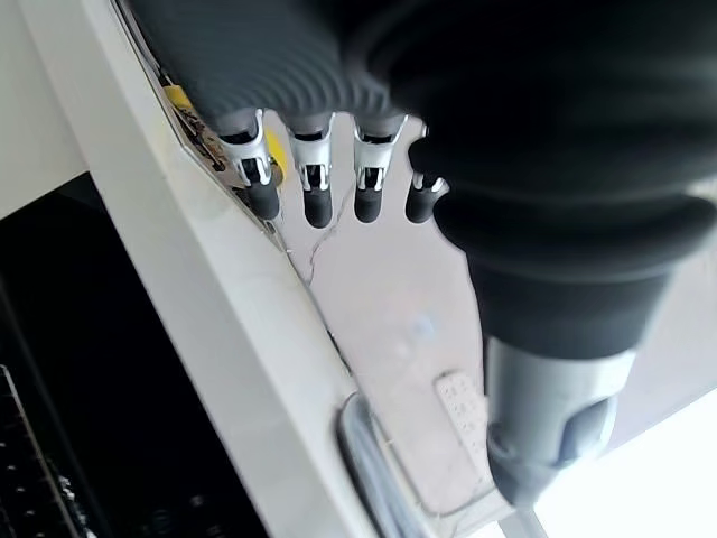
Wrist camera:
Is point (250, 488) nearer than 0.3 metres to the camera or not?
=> Yes
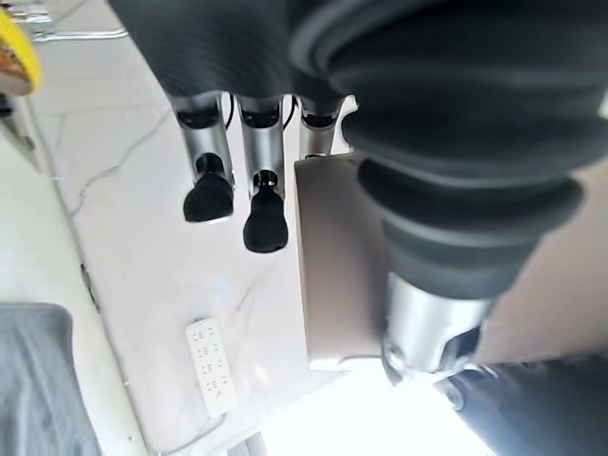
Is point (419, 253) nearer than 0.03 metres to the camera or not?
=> No
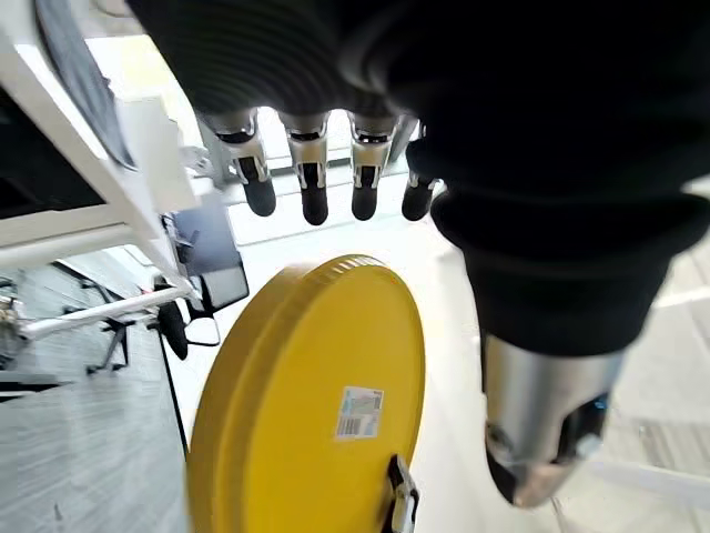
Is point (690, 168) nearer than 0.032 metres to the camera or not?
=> No
